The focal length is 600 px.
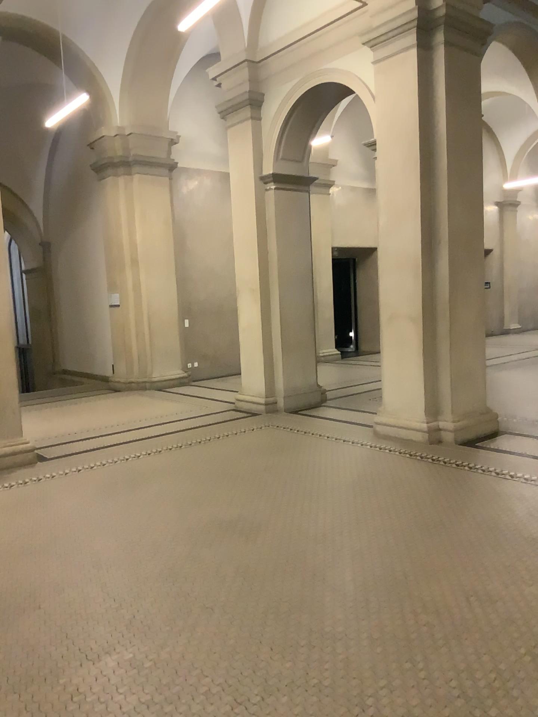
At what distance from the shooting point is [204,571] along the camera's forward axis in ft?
11.2

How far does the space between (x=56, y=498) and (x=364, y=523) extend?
248 centimetres

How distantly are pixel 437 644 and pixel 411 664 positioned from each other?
185 mm

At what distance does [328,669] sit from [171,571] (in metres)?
1.26

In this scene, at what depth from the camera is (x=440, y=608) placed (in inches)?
114

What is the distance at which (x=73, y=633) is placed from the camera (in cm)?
287

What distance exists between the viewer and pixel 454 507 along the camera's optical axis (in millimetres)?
4199

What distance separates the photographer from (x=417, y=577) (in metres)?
3.21

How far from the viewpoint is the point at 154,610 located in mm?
3033

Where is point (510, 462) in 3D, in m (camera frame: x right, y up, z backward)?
(2.03, -0.94, -5.00)

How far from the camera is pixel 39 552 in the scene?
3816mm

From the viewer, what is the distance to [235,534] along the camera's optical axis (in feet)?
12.9

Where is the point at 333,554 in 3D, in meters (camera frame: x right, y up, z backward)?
(0.39, -1.22, -3.55)

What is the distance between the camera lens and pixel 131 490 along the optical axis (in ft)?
16.1

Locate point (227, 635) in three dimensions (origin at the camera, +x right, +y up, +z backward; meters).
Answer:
(-0.19, -1.33, -2.77)
